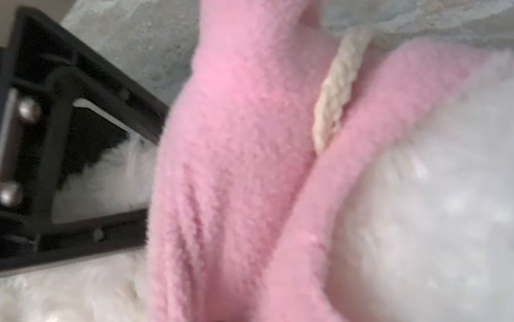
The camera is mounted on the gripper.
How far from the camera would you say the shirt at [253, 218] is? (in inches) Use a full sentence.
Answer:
The shirt at [253, 218] lies at roughly 3.4 inches from the camera.
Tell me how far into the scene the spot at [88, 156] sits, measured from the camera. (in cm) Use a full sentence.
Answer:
The spot at [88, 156] has a depth from the camera of 12.6 centimetres.
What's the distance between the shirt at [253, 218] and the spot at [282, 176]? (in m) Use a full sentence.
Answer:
The distance separating the shirt at [253, 218] and the spot at [282, 176] is roughly 0.011 metres.
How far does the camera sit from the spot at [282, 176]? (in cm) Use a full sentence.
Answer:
The depth of the spot at [282, 176] is 9.1 centimetres.
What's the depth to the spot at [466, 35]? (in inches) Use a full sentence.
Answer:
The range from the camera to the spot at [466, 35] is 8.4 inches.
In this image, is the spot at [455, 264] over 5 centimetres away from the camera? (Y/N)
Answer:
Y
